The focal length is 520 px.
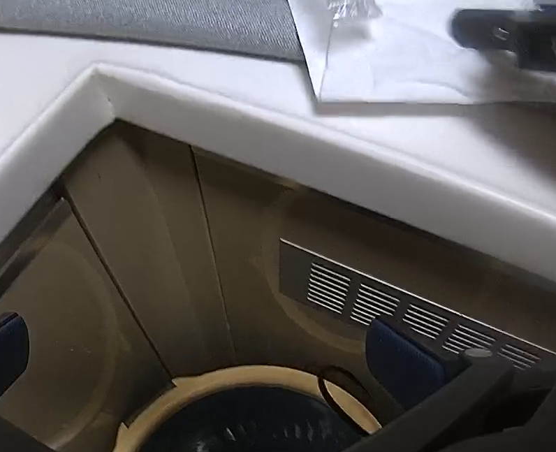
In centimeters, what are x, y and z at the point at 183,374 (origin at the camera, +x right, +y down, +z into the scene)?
(-11.3, 18.4, 62.2)

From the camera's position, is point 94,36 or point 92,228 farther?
point 92,228

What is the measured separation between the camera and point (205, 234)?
42.7 cm

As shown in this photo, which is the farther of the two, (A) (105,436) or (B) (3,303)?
(A) (105,436)

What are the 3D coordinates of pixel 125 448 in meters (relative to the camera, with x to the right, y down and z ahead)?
(-0.148, 0.228, 0.481)

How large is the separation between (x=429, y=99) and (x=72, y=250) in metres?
0.246

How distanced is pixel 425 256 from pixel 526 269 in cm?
7.7

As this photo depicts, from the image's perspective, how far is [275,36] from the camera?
0.254 metres

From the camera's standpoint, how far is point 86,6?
270mm

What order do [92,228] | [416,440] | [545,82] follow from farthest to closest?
[92,228] > [545,82] > [416,440]

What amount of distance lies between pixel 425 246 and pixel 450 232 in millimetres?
56

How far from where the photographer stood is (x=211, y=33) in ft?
0.862

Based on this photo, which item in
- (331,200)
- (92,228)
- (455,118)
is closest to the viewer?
(455,118)

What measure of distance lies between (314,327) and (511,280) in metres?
0.222

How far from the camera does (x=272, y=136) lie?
0.253 m

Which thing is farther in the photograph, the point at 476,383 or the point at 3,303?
the point at 3,303

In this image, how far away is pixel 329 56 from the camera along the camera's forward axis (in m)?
0.238

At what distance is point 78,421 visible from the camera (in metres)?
0.428

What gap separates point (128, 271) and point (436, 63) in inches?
11.71

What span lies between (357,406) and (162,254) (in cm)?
24.2

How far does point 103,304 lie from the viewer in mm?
398

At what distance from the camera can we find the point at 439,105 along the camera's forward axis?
24.4 centimetres

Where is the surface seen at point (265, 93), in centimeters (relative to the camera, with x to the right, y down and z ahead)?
(-0.6, -6.5, 25.4)
